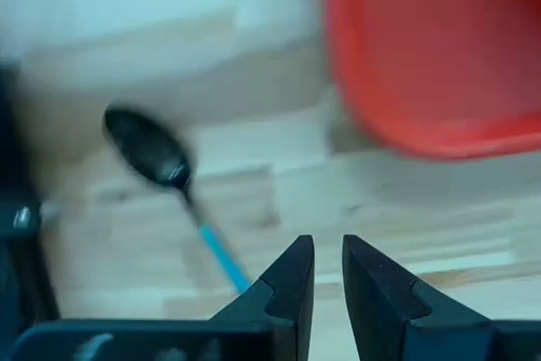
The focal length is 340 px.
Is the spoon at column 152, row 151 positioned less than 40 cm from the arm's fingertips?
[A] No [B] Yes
B
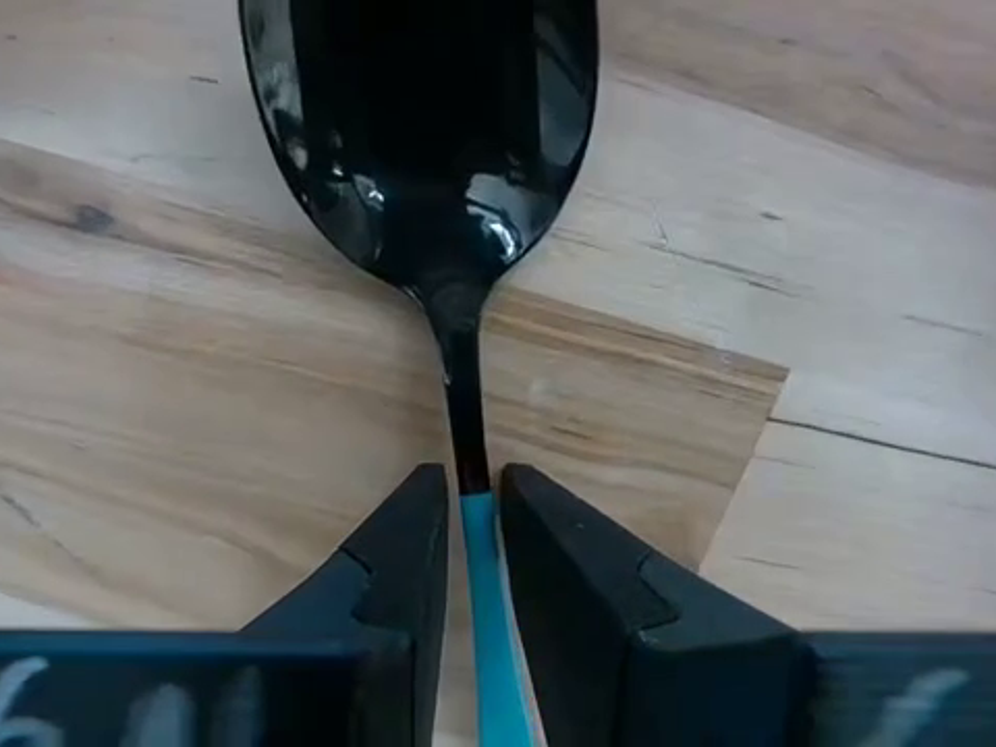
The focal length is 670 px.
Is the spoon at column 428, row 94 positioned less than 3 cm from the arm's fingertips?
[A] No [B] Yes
A
